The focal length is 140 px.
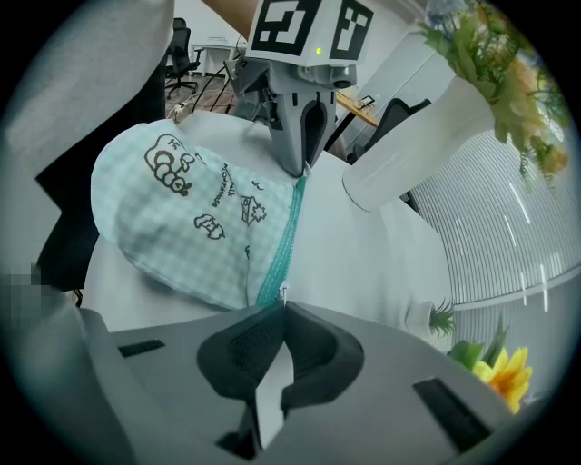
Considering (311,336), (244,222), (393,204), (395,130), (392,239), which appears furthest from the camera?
(393,204)

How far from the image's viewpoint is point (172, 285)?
0.075 m

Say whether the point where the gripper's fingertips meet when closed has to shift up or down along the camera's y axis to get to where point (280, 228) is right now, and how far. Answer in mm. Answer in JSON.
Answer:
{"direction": "up", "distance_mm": 57}

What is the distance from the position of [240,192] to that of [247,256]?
0.053 m

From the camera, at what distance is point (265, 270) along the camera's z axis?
116mm

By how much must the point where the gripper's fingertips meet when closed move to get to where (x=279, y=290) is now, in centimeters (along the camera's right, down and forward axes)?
(-0.1, -0.1, 1.4)

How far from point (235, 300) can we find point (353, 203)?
0.702ft

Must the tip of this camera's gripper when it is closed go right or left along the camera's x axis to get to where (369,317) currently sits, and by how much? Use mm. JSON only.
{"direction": "right", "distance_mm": 114}

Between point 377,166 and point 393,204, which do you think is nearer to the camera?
point 377,166

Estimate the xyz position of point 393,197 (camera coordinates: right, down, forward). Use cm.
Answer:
(16.8, -5.7, 18.3)

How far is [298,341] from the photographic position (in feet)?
0.252

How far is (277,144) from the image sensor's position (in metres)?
0.148

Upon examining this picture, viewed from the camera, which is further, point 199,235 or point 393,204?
point 393,204

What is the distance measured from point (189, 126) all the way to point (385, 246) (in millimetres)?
371

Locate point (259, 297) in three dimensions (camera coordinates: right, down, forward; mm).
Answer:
(-25, 57, 113)

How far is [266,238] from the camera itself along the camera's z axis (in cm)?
11.0

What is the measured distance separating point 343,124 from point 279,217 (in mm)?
1500

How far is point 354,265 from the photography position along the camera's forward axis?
0.167 meters

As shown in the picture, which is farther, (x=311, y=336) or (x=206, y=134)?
(x=206, y=134)

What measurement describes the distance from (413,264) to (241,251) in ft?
1.148

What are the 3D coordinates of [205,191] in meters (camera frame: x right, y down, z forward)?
(-0.064, -0.033, 0.095)

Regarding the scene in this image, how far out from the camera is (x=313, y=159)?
16.6 centimetres

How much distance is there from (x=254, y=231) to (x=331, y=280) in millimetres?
102

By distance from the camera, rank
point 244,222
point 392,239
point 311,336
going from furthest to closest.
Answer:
point 392,239, point 244,222, point 311,336

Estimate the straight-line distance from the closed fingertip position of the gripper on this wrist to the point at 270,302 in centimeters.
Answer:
1.2

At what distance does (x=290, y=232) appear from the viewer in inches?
5.13

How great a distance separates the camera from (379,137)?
71.7 centimetres
